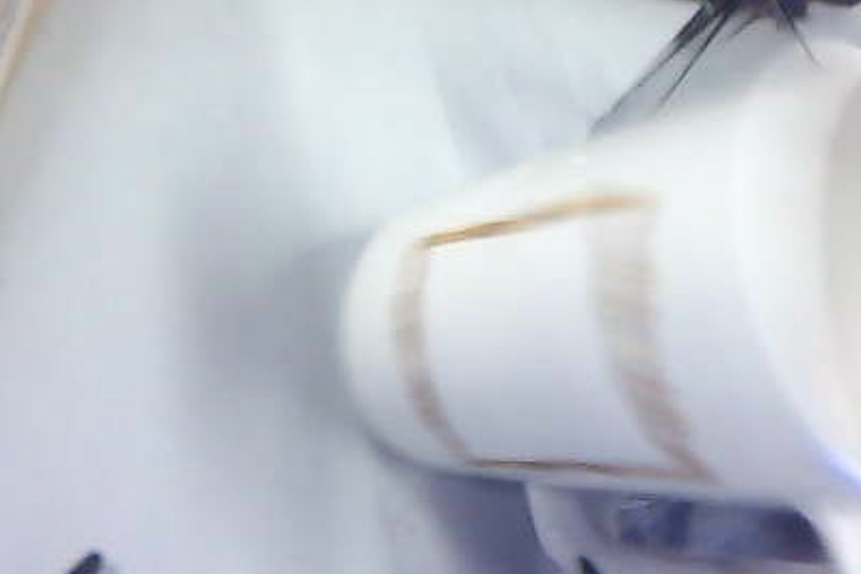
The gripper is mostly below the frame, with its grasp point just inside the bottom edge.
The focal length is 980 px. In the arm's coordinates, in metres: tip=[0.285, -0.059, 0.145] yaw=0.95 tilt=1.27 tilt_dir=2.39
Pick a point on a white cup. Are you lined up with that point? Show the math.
White cup: pixel (589, 323)
Spot straight below the gripper: below the picture
Error right in the picture ≈ 0.047 m
Error up in the picture ≈ 0.055 m
Picture right, in the arm's axes = (cos(yaw), sin(yaw)) = (cos(0.95), sin(0.95)) = (0.582, 0.813)
Picture up, in the arm's axes = (-sin(yaw), cos(yaw)) = (-0.813, 0.582)
Move = error right × picture right + error up × picture up = 0.047 × (0.582, 0.813) + 0.055 × (-0.813, 0.582) = (-0.017, 0.070) m
Goal = tip + move = (0.285, -0.059) + (-0.017, 0.070) = (0.268, 0.011) m
Length of the move = √((-0.017)² + 0.070²) = 0.072 m
Lined up (within 0.02 m)? 0.072 ≥ 0.02, so no
